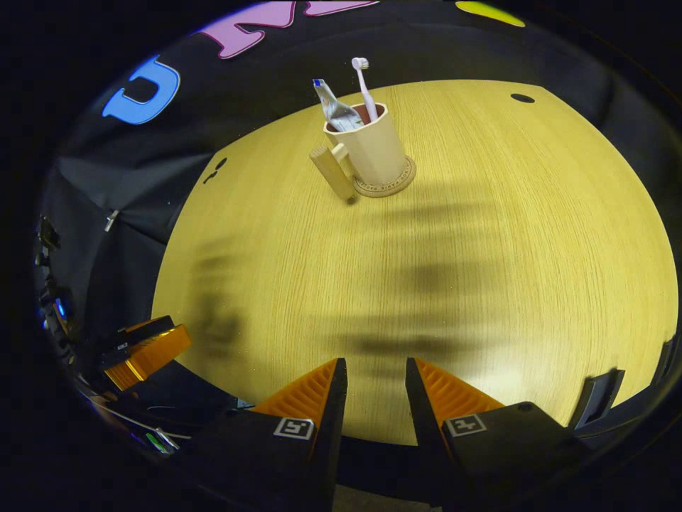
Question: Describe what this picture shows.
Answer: A wide-angle view over a light wood-grain table shows a beige mug holding a toothbrush and a tube on a round coaster, with black and orange gripper jaws in the foreground and another orange and black device at the left.

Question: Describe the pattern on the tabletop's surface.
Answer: The tabletop has a fine, streaky light wood-grain pattern.

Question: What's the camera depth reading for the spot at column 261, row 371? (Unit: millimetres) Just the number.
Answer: 257

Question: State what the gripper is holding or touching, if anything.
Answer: The gripper's jaws are open and not holding anything.

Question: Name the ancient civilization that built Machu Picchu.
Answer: Machu Picchu was built by the Inca civilization.

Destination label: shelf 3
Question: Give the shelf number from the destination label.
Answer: The destination is shelf 3.

